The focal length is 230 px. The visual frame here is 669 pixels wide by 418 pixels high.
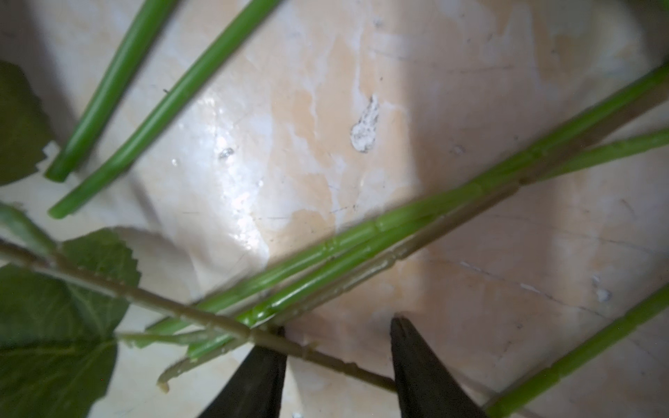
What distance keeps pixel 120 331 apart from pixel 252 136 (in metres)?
0.087

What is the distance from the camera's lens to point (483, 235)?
8.8cm

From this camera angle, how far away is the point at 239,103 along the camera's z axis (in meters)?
0.073

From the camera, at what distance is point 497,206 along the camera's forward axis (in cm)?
8.5

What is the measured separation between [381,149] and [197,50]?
63 millimetres

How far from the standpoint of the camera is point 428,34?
0.070 m

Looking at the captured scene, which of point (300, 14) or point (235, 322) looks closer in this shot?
point (300, 14)

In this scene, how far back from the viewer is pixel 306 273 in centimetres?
8.8

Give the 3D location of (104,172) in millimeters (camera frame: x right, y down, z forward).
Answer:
(-74, -10, 75)

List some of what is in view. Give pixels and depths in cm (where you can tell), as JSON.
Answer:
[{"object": "tabletop", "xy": [326, 108], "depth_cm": 7.4}, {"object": "thin olive stem", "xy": [150, 297]}, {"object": "toothed leaf", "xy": [54, 326]}]

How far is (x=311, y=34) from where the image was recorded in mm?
69

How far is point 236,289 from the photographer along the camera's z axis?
0.087m

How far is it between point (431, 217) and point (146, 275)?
4.18 inches

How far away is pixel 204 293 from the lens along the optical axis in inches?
3.54

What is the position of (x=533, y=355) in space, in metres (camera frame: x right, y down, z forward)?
(0.088, 0.062, 0.104)

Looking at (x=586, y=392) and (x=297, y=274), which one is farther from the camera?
(x=586, y=392)

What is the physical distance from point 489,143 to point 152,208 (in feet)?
0.383

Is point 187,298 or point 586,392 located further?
point 586,392
